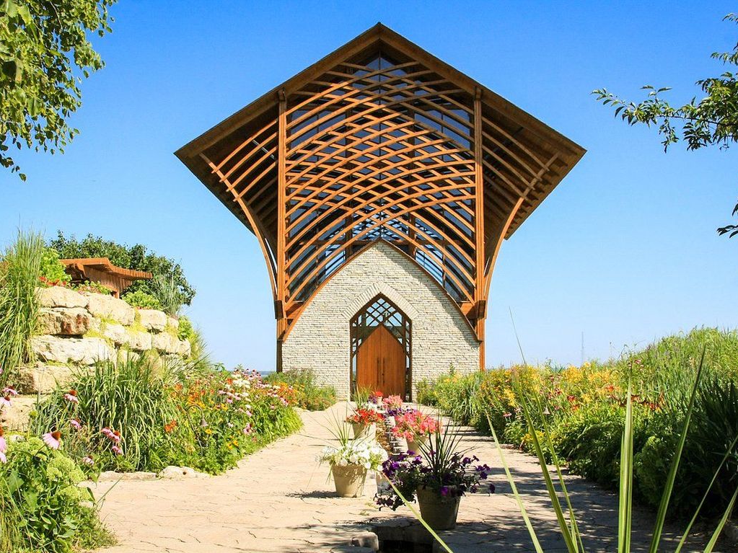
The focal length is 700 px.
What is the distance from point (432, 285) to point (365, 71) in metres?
7.54

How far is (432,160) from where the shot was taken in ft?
75.6

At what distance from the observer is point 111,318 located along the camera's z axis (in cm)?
976

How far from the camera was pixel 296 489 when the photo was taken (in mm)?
7604

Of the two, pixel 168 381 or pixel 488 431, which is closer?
pixel 168 381

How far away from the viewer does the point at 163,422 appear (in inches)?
326

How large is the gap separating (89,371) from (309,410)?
11172 mm

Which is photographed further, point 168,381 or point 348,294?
point 348,294

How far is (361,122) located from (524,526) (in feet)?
63.9

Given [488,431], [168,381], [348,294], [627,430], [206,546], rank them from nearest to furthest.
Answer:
[627,430], [206,546], [168,381], [488,431], [348,294]

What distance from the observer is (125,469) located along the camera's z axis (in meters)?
7.80

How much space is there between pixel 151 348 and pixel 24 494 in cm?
640

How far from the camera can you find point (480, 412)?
1334 centimetres

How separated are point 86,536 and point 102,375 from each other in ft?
11.4

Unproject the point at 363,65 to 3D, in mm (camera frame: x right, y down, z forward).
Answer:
(-190, -6974, 23253)

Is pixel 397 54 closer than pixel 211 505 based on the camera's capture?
No

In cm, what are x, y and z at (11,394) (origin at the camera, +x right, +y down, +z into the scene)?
(-249, 82, 492)

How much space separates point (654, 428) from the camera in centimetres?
682

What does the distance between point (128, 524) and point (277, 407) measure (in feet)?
22.5

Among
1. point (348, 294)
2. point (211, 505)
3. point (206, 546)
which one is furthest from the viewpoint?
point (348, 294)

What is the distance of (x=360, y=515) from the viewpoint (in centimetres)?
608

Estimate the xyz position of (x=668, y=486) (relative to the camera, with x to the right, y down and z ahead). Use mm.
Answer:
(853, 598, 1992)

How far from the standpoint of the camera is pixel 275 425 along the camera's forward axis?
39.8 feet
